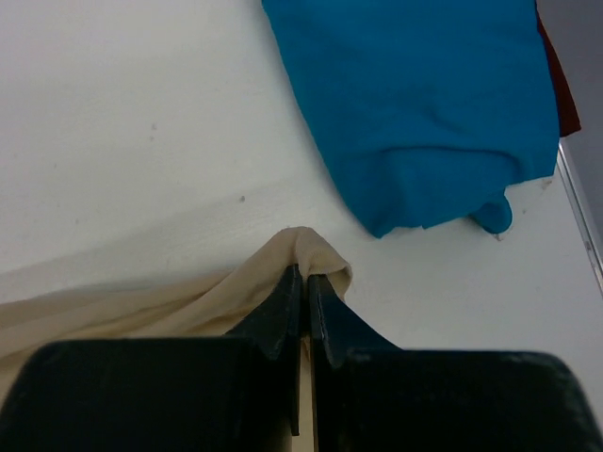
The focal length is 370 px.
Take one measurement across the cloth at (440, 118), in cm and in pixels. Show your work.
Real size: about 19.1 cm
Edge pixels: (305, 118), (557, 118)
Size in pixels = 557 - 305 = 252 px
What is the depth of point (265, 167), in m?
0.283
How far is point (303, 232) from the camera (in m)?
0.146
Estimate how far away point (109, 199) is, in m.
0.259
